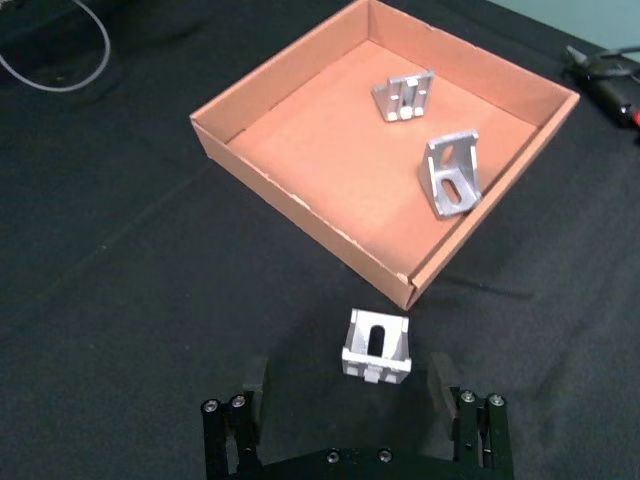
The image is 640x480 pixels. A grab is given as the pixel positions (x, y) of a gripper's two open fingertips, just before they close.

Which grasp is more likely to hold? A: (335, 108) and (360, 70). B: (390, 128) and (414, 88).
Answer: B

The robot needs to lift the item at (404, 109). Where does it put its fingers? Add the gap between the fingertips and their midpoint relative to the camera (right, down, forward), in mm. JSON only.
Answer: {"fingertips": [[361, 115], [436, 87]], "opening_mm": 70, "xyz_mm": [66, -114, 321]}

